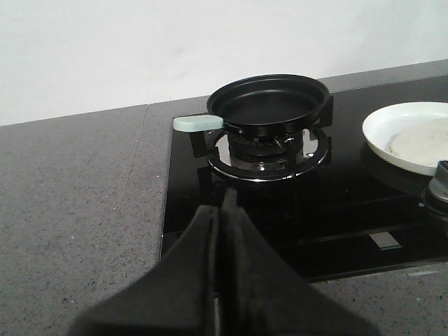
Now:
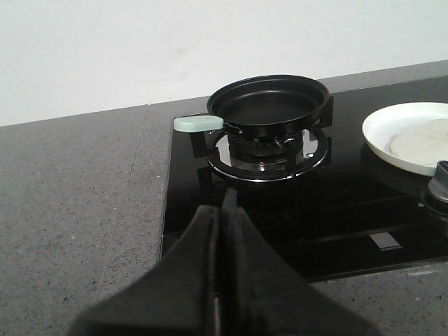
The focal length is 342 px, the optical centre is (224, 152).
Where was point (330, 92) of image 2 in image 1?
[330, 92]
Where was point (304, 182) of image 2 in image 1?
[304, 181]
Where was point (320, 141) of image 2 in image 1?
[320, 140]
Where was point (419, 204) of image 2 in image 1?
[420, 204]
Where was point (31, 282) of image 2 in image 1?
[30, 282]
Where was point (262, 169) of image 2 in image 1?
[262, 168]
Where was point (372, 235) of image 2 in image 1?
[372, 235]
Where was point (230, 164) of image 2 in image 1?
[230, 164]
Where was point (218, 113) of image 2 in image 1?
[217, 113]
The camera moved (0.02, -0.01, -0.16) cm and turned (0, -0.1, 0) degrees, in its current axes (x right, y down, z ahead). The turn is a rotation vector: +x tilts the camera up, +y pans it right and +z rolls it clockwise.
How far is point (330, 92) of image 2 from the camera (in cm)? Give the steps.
In image 1: (330, 92)
Lens distortion: small
Without the rotation = (330, 92) rotated by (0, 0.1, 0) degrees = (331, 92)
Disparity in x = 331 - 330 = 1 px, too small to triangulate
Depth ≈ 69.1 cm
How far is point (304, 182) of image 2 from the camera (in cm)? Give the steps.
In image 1: (304, 181)
Lens distortion: small
Without the rotation = (304, 181) rotated by (0, 0.1, 0) degrees = (305, 181)
Disparity in x = 305 - 304 = 1 px, too small to triangulate
Depth ≈ 44.0 cm
